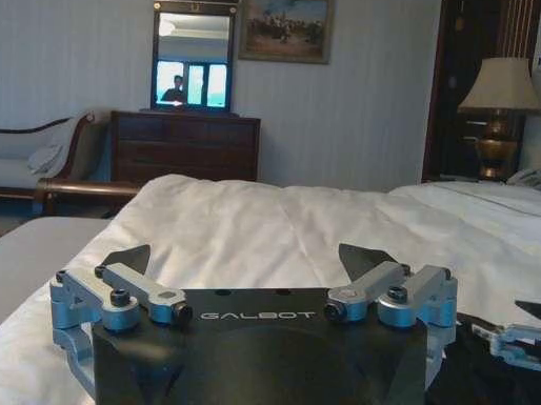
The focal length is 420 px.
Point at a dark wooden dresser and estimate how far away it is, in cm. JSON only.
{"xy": [154, 144], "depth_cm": 321.6}
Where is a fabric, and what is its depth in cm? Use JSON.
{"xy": [232, 234], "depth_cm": 100.4}
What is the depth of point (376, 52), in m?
3.672
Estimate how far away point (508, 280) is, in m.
0.822
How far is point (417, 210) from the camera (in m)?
1.349
